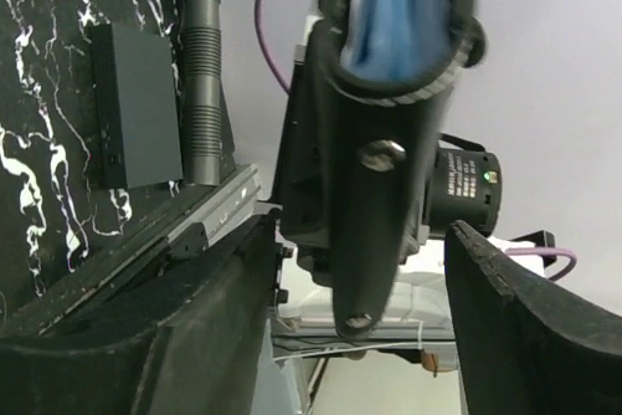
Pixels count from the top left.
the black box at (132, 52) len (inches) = 6.2
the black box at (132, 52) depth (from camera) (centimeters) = 53.3
